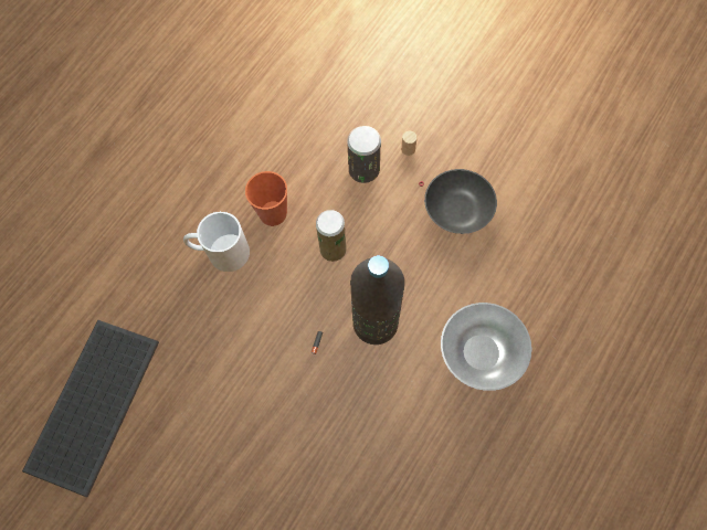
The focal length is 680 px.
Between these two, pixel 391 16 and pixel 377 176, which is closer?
pixel 377 176

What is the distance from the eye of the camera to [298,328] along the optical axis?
131.0 centimetres

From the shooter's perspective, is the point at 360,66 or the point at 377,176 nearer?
the point at 377,176

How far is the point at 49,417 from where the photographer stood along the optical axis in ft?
4.074

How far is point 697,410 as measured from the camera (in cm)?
124.3

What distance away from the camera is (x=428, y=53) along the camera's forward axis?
1537 millimetres

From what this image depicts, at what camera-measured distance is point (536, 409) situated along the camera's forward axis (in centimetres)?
124.8

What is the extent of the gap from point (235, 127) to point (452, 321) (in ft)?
2.083

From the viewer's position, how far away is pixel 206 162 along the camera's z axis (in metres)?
1.445

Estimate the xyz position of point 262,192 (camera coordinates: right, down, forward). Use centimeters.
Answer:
(-18.4, -14.6, 136.7)

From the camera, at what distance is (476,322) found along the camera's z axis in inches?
50.90

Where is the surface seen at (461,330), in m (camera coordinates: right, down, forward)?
(0.204, 0.124, 1.289)

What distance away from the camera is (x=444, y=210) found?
54.76 inches

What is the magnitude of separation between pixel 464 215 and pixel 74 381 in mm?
823

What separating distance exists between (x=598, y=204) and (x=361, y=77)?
22.74 inches

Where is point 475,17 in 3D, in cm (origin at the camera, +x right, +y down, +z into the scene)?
(28.2, -57.2, 157.1)

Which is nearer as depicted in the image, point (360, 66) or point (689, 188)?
point (689, 188)

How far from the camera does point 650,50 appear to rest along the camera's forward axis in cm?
152.9

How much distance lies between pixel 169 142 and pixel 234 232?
27.4 cm

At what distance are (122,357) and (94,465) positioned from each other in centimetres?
19.9

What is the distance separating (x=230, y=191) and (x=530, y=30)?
2.547ft
